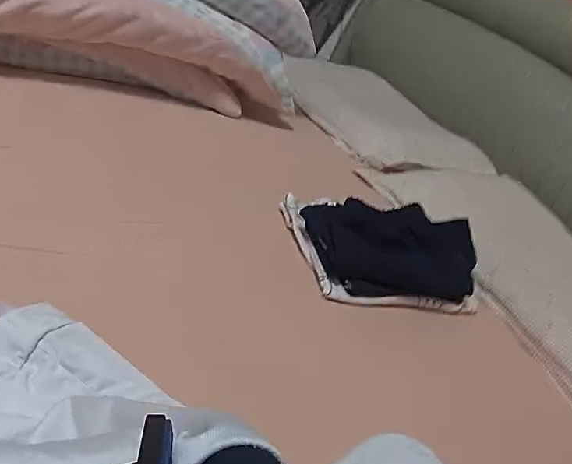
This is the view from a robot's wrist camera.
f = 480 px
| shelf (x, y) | no shelf in this image |
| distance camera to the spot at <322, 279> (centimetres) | 50.8 |
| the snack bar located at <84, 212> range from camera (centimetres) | no snack bar in this image |
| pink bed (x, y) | <77, 209> |
